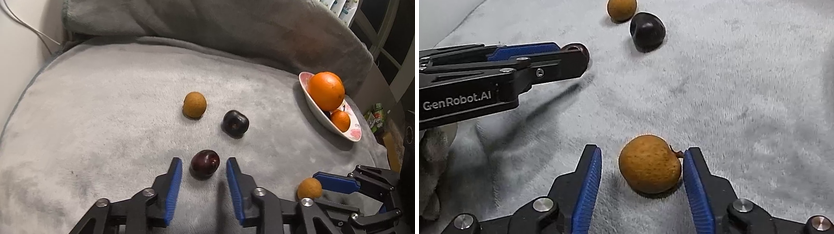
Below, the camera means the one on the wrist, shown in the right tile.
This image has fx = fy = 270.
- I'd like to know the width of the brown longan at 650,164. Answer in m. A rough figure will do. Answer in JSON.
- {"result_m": 0.03}
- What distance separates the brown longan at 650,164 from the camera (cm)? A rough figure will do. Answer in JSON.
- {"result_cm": 11}
